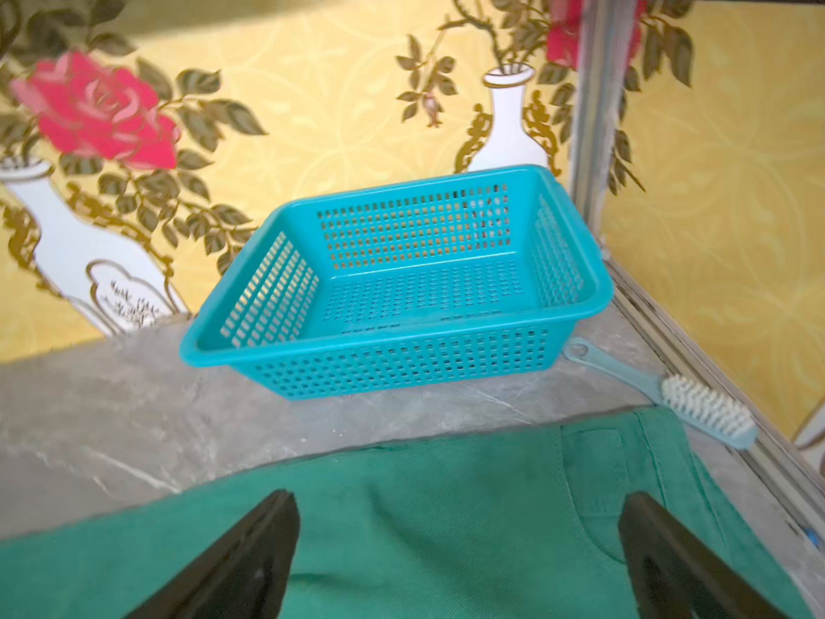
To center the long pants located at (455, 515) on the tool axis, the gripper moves 0.5 cm to the right and 15.5 cm down.
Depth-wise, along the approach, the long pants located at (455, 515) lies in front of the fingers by 10.6 cm.
